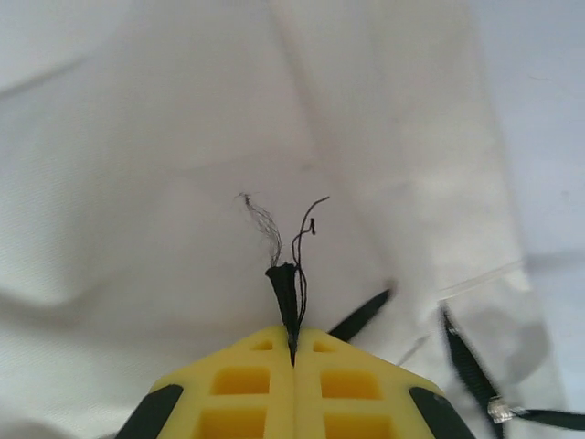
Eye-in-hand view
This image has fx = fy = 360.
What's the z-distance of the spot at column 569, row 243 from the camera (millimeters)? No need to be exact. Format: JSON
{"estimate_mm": 203}
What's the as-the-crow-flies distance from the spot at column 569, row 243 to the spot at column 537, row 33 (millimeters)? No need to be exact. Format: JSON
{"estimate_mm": 119}
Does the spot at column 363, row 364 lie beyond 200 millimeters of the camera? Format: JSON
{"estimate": false}
